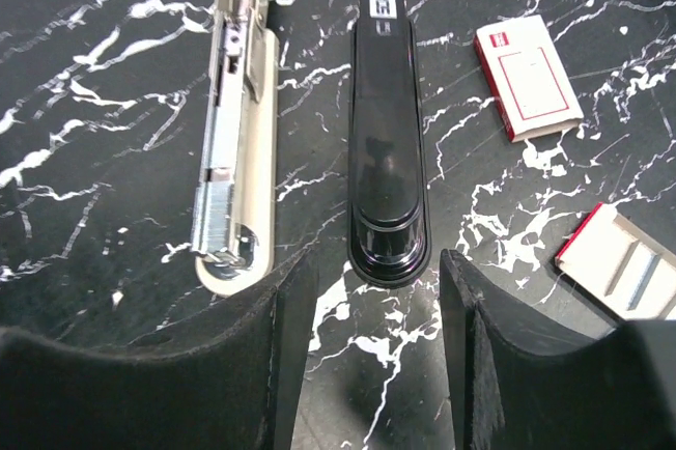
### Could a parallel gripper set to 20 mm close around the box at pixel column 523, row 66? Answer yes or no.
no

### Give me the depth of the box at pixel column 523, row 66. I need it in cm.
24.7 cm

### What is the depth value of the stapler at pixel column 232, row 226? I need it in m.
0.203 m

